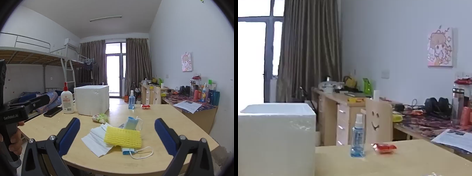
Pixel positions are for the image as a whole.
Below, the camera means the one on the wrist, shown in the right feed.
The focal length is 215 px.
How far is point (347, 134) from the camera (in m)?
1.936
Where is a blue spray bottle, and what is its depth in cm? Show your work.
Pixel: (358, 137)
Edges: (357, 157), (358, 113)
Apparent size = sqrt((358 - 357)^2 + (157 - 113)^2) = 44 px
True size ≈ 13.4 cm
Distance = focal length * true size / apparent size = 215 * 13.4 / 44 = 65.5 cm
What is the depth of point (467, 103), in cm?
117.1
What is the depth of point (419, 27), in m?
1.699
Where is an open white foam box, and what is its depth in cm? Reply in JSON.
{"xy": [272, 144], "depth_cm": 40.9}
